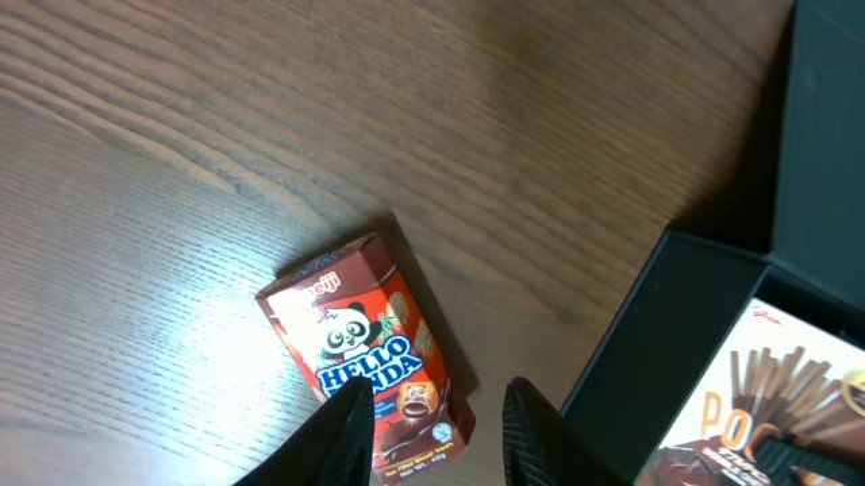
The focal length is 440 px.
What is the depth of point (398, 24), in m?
0.25
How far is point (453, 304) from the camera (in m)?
0.29
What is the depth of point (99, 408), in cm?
27.6
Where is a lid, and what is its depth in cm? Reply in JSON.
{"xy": [818, 236], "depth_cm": 23.2}
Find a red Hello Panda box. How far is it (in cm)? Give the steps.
Pixel: (341, 308)
Opposite edges: (317, 393), (428, 333)
Apparent size = √((428 - 317)² + (393 - 333)²) = 126 px
Actual size ≈ 7.2 cm
Distance = focal length × actual size / apparent size = 440 × 7.2 / 126 = 25.1 cm
